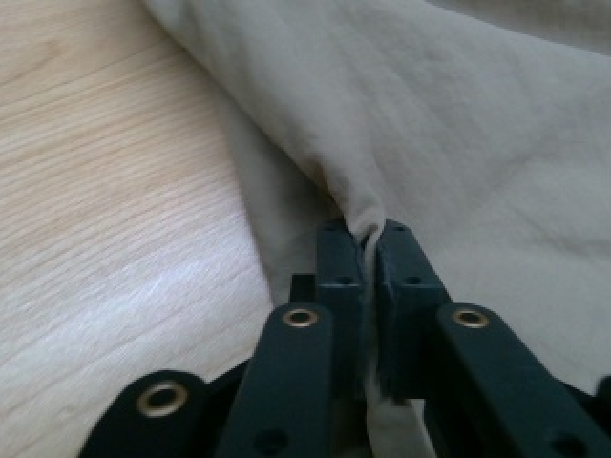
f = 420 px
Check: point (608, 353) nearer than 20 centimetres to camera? Yes.
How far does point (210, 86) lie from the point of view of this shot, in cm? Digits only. 13.6
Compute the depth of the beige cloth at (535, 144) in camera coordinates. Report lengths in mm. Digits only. 122
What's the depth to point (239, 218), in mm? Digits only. 114
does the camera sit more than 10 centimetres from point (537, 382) No.
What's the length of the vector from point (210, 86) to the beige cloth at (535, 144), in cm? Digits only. 10.3
